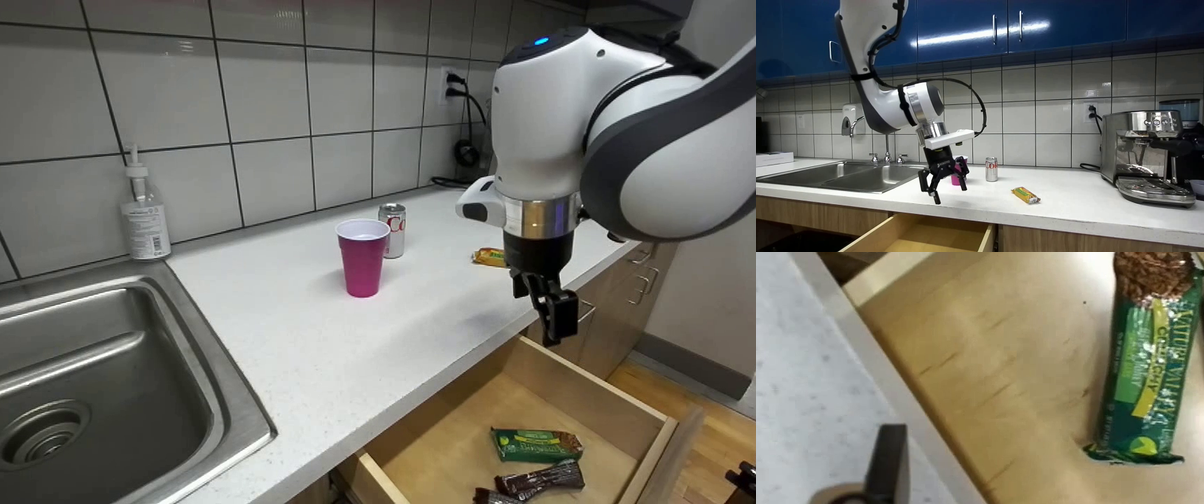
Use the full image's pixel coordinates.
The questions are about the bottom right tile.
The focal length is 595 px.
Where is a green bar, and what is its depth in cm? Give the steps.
Position in the image: (1146, 350)
Edges: (1110, 341), (1190, 354)
Apparent size = √((1190 - 1110)² + (354 - 341)²) = 81 px
Actual size ≈ 4.4 cm
Distance from the camera = focal length · actual size / apparent size = 595 · 4.4 / 81 = 32.3 cm
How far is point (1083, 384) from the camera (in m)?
0.360
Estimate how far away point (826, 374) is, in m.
0.223
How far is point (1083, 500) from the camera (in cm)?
36.5
